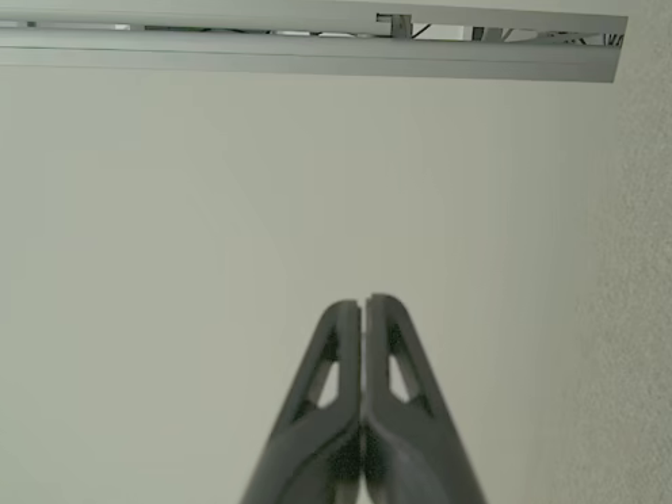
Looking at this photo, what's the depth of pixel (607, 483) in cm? 34.0 cm
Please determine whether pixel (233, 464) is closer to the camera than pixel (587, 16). no
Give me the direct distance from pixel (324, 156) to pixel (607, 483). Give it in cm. 43.6 cm
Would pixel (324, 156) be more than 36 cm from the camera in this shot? yes
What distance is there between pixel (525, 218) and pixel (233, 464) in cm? 50.1 cm
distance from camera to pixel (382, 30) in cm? 63.8 cm
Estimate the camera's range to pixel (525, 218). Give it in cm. 72.2 cm
